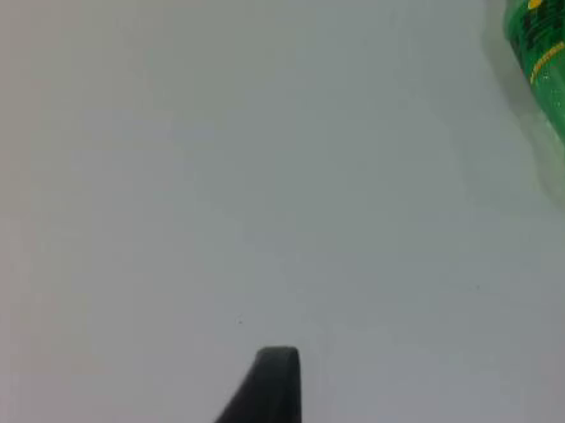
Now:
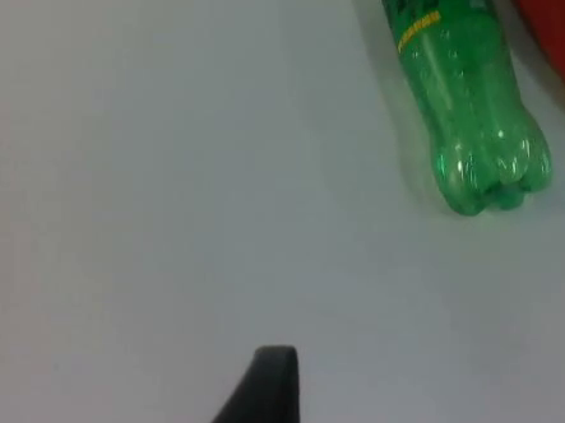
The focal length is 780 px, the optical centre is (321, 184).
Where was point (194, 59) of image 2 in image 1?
[357, 106]
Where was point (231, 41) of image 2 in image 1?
[387, 93]
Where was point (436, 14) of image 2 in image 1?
[562, 44]
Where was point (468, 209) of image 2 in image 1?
out of view
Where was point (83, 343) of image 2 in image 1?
[266, 307]
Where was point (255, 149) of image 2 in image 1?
[409, 168]
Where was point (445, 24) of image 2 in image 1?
out of view
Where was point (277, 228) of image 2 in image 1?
[430, 225]
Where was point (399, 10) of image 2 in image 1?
[529, 49]
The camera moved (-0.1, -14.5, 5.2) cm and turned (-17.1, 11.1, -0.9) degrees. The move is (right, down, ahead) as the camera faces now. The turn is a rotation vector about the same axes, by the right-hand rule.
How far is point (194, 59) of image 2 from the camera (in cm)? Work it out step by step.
In image 1: (357, 106)
Lens distortion: small
Without the rotation = (357, 106) rotated by (17.1, -11.1, 0.9) degrees = (204, -148)
Parallax in y = -148 − 59 = -207 px
Pixels from centre = -148 − 184 = -332 px
Depth = (focal length × move down − pixels from centre × move ahead) / parallax = (780 × (-14.5) − (-332) × 5.2) / (-207) = (-11310 − (-1726.4)) / (-207) = -9583.6 / (-207) = 46.3 cm
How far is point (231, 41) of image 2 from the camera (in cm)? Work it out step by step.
In image 1: (387, 93)
Lens distortion: small
Without the rotation = (387, 93) rotated by (17.1, -11.1, 0.9) degrees = (237, -161)
Parallax in y = -161 − 41 = -202 px
Pixels from centre = -161 − 184 = -345 px
Depth = (focal length × move down − pixels from centre × move ahead) / parallax = (780 × (-14.5) − (-345) × 5.2) / (-202) = (-11310 − (-1794)) / (-202) = -9516 / (-202) = 47.1 cm
